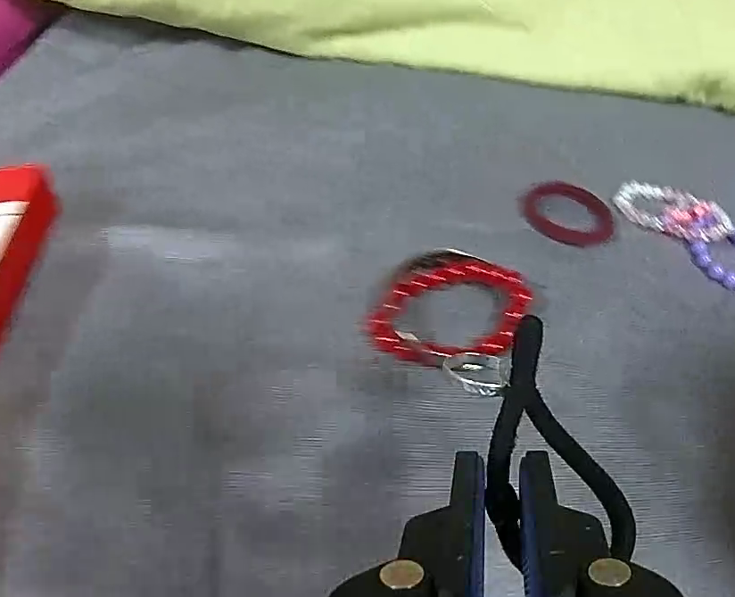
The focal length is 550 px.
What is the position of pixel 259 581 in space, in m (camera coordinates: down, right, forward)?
(0.091, -0.040, 0.162)

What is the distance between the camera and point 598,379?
0.21 m

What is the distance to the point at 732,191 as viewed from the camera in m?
0.32

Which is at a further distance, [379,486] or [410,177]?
[410,177]

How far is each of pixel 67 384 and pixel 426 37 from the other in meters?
0.35

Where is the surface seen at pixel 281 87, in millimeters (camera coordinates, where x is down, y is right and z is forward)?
(-150, -67, 373)

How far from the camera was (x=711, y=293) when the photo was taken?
0.25m

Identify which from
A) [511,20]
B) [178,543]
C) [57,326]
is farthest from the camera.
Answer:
[511,20]

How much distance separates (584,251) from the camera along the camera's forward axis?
26.7 centimetres

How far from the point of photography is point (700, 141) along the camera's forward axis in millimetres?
368

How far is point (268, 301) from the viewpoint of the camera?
24.2 centimetres

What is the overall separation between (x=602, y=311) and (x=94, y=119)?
0.35m

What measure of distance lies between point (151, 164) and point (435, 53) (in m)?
0.23

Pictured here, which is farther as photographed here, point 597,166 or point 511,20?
point 511,20

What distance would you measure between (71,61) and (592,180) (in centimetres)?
44.3

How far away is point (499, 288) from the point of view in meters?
0.25

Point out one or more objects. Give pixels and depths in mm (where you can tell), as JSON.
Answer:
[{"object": "grey bedspread", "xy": [227, 269], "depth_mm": 255}, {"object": "small silver ring", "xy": [477, 374]}, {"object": "red beaded bracelet", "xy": [451, 310]}]

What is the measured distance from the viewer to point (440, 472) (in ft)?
0.62
